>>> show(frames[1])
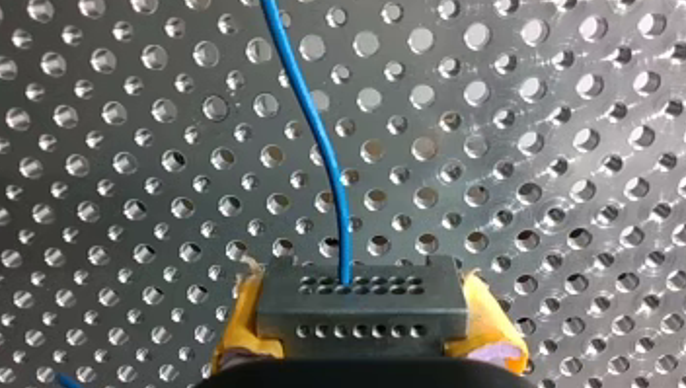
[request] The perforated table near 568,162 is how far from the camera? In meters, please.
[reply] Close to 0.226 meters.
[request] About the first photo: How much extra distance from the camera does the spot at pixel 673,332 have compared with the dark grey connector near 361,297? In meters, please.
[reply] My estimate is 0.132 meters.
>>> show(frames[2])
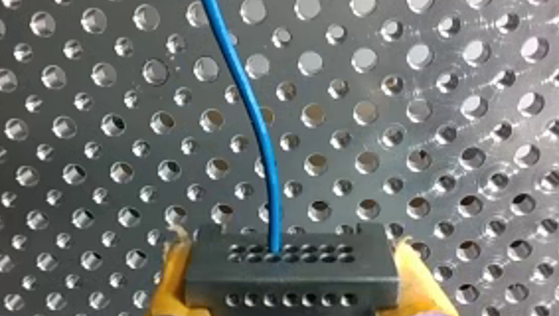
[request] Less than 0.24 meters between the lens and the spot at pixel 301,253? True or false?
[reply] true
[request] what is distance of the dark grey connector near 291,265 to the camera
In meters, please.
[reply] 0.115 meters.
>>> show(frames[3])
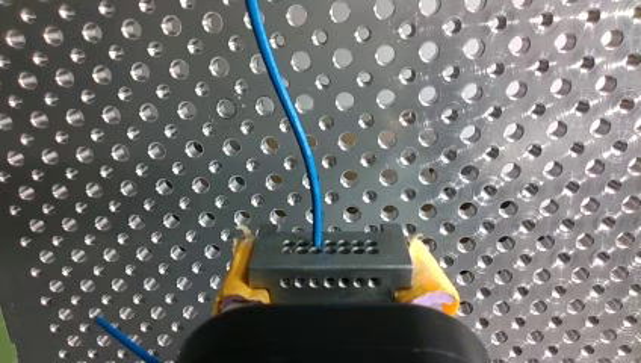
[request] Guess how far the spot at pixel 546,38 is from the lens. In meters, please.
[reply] About 0.206 meters.
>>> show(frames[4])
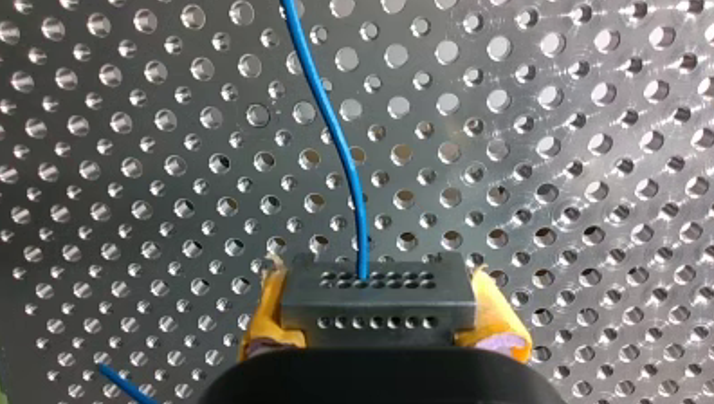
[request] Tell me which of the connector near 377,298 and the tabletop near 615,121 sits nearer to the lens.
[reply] The connector is the nearer one.
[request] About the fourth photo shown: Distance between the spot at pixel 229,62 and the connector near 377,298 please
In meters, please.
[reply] Close to 0.147 meters.
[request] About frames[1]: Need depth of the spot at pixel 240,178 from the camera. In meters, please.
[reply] I'd estimate 0.238 meters.
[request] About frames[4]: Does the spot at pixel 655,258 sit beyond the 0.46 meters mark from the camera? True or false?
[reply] false
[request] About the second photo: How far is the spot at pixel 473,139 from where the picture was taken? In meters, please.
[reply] Approximately 0.229 meters.
